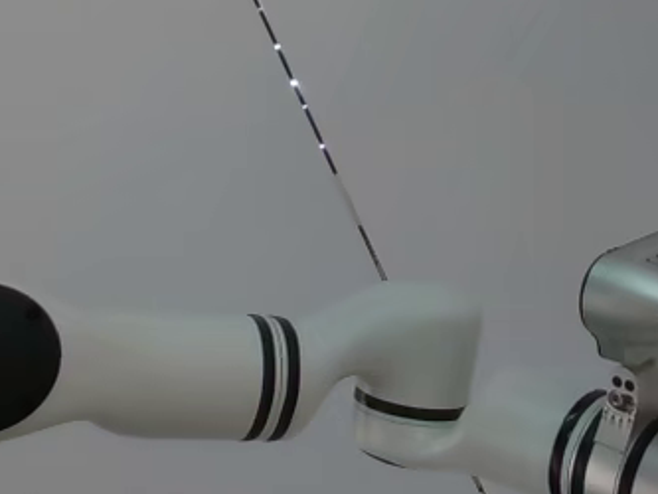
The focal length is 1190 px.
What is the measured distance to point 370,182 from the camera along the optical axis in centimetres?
92.1

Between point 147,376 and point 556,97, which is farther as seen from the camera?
point 556,97

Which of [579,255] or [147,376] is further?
[579,255]

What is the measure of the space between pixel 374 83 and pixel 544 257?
0.189m

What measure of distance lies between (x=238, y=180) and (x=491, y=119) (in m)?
0.200

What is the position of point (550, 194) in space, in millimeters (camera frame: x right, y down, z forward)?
(172, -41, 920)

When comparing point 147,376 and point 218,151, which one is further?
point 218,151

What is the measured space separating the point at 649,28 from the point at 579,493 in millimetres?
495

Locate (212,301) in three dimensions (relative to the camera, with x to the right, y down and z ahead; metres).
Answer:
(-0.087, 0.040, 0.912)

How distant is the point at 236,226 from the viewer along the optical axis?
2.998 ft

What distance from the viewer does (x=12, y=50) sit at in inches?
35.91

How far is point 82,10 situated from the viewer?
0.914m

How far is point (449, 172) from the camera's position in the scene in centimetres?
92.1

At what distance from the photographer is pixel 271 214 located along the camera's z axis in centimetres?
91.4

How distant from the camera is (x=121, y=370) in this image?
1.690ft

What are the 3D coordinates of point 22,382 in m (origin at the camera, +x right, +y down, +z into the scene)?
(-0.120, 0.053, 0.493)

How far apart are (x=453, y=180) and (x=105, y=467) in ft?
1.103

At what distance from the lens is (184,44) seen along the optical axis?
91.5 centimetres

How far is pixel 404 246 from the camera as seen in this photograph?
0.921 metres

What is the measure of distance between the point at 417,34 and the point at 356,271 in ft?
0.624

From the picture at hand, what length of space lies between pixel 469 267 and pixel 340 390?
13.6 centimetres
